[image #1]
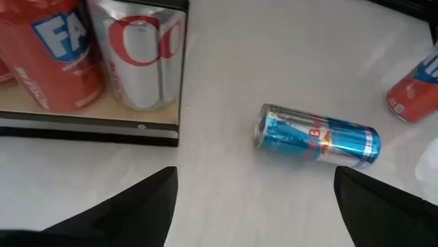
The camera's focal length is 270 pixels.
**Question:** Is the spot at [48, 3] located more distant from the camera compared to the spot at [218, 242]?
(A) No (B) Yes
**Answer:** (A)

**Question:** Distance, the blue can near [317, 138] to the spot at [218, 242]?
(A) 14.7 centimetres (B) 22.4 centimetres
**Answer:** (A)

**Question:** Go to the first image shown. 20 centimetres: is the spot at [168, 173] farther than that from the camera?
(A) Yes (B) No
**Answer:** (B)

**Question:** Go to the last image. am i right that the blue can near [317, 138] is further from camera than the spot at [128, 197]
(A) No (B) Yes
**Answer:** (B)

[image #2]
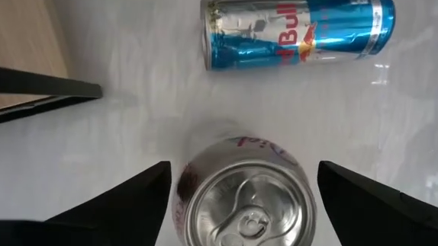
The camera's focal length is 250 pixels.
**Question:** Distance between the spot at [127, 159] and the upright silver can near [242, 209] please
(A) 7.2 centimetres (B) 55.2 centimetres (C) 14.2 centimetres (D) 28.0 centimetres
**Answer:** (C)

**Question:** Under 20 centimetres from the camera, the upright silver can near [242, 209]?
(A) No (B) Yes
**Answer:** (B)

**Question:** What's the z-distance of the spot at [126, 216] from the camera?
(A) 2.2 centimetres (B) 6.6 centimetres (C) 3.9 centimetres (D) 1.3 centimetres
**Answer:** (B)

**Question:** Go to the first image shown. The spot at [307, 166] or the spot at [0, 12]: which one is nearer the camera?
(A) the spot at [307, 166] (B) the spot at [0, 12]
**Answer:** (B)

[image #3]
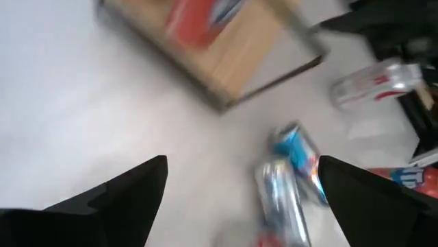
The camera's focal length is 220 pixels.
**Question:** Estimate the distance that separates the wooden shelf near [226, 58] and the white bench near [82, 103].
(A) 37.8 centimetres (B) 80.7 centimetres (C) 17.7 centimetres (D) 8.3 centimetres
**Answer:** (C)

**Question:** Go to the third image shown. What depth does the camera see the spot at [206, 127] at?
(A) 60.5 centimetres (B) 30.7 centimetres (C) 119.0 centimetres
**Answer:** (B)

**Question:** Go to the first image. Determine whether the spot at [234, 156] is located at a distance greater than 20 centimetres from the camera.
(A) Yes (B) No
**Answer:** (A)

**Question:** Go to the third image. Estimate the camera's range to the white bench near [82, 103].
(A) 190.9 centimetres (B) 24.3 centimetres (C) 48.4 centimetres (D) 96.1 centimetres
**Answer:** (B)

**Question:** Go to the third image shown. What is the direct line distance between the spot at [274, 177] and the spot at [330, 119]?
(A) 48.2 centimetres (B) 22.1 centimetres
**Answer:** (B)

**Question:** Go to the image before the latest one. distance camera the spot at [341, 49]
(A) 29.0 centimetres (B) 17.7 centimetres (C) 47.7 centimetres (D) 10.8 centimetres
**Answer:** (B)

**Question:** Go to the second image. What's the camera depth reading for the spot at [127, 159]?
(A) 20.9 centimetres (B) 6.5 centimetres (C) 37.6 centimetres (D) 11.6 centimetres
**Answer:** (A)

